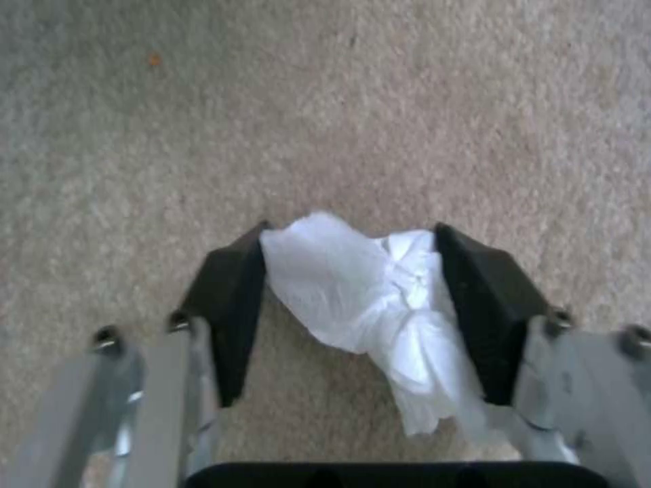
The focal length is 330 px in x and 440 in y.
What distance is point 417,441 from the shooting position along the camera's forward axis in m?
0.13
